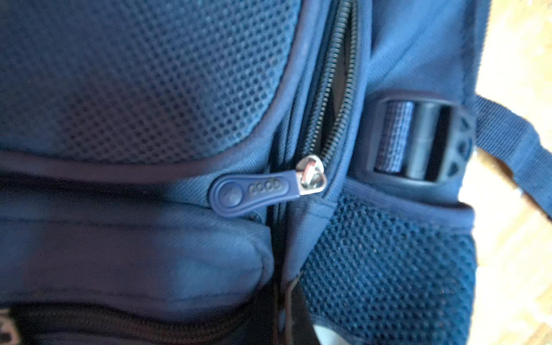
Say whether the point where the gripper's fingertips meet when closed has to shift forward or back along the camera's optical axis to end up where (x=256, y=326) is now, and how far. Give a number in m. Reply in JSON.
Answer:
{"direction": "back", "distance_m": 0.033}

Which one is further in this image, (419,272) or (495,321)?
(495,321)

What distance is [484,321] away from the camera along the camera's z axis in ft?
0.429

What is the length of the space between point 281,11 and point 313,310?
0.348 feet

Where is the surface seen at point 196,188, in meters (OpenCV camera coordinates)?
(-0.030, 0.007, 0.070)

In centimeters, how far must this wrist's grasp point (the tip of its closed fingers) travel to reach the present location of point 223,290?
3.0

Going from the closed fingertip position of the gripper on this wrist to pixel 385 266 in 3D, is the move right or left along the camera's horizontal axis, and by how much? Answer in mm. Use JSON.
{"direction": "right", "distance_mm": 43}

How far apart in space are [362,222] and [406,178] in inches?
0.91

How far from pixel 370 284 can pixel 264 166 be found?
0.062 meters

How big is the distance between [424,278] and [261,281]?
0.203 feet

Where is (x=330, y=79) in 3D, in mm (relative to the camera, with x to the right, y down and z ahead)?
(18, -28, 68)

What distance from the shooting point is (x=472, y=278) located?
0.228 feet

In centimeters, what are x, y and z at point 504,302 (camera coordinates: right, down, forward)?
(15.0, 8.5, 12.9)

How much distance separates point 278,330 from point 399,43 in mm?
100

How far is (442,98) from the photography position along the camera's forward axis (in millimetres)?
67

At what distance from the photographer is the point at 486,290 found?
0.423 feet

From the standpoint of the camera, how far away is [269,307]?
0.225 ft

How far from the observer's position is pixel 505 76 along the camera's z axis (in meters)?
0.117

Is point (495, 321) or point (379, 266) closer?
point (379, 266)

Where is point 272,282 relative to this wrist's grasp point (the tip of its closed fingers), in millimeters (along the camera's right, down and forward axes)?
(-2, -6, -14)

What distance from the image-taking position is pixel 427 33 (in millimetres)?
71

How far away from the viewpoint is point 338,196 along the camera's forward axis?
8.3 centimetres

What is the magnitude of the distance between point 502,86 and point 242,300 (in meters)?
0.182

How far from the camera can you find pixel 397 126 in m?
0.069
